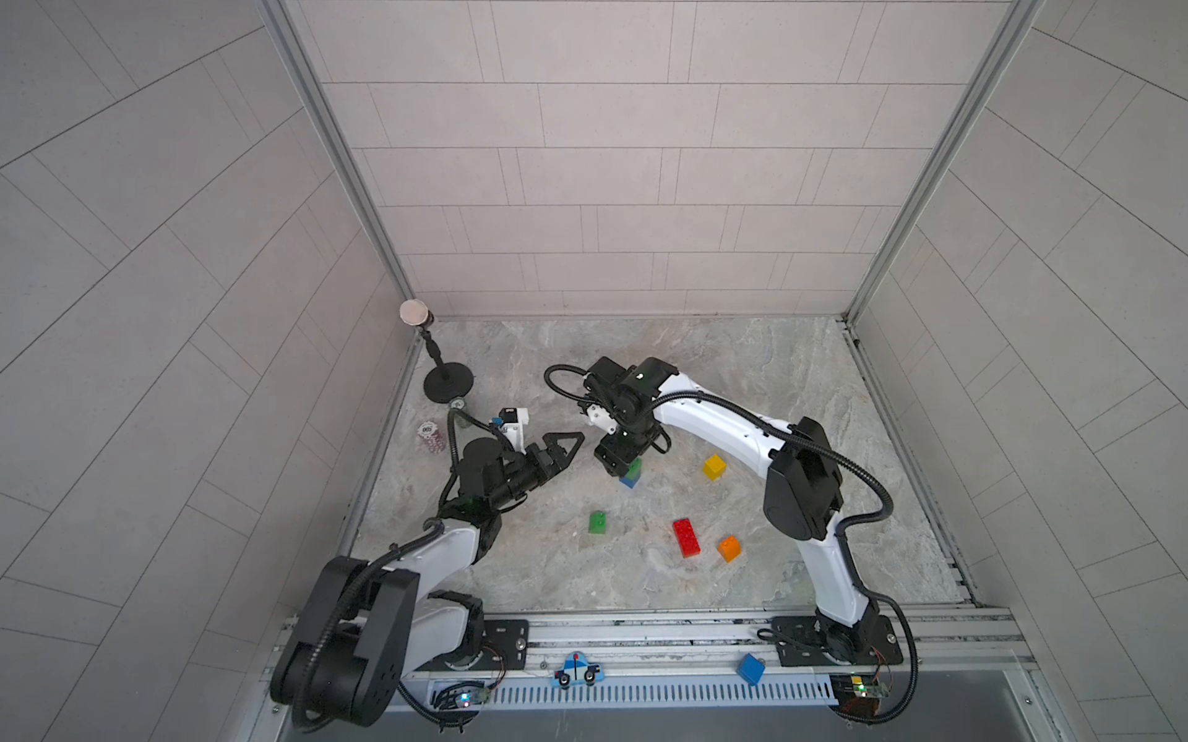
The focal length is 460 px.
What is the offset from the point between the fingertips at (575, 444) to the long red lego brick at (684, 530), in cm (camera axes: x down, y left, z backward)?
16.1, -20.1, -0.9
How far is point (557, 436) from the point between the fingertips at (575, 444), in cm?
8.4
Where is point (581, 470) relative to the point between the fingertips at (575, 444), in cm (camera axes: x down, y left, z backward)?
7.4, -0.4, -10.4
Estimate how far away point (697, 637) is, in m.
0.751
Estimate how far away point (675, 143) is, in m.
0.906
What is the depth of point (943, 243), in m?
0.949
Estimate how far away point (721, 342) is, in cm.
116.6
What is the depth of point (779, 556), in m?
0.831
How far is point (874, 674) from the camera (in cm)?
71.0
